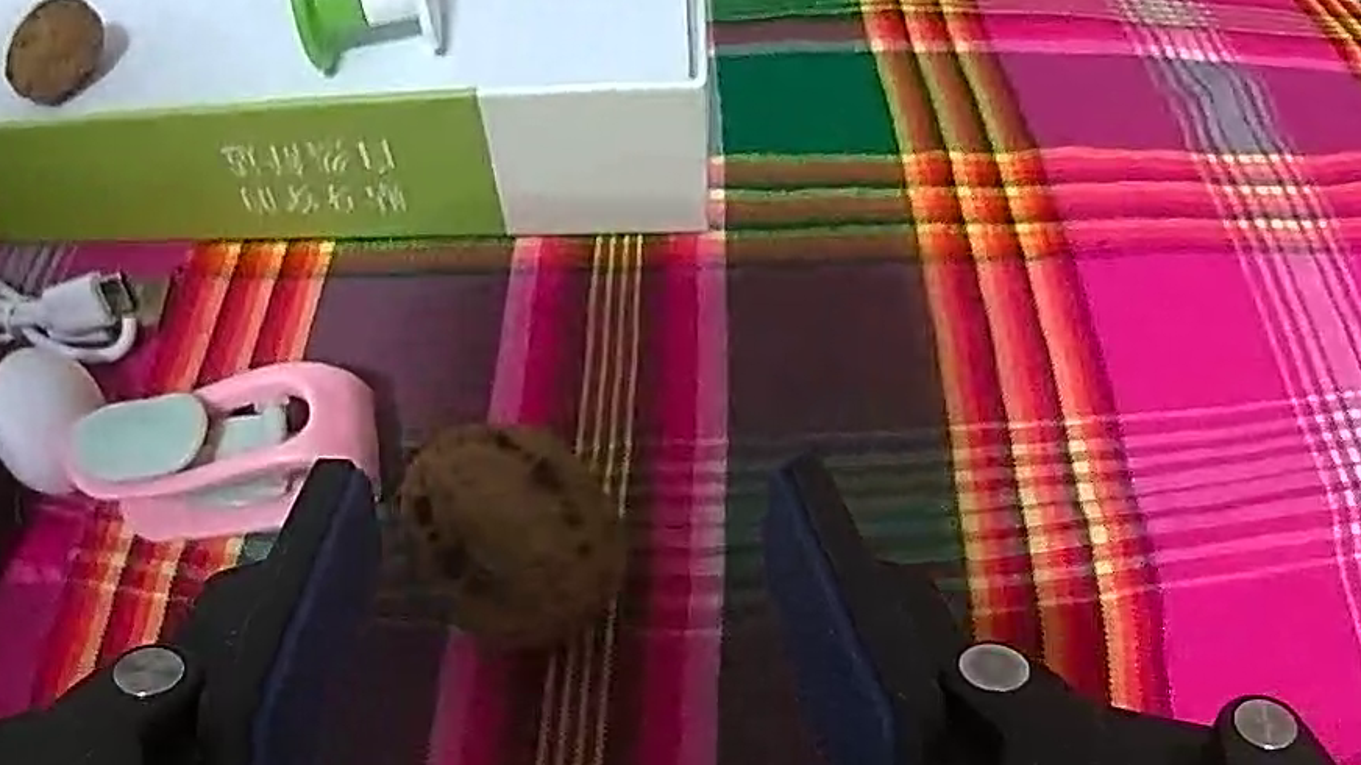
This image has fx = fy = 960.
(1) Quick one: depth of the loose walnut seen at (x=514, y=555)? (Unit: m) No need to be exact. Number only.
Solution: 0.11
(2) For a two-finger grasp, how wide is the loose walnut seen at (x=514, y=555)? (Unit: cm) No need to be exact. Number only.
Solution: 3
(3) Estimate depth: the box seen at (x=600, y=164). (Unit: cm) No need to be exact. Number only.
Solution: 16
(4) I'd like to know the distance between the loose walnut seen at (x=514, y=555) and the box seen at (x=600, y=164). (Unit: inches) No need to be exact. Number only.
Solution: 3
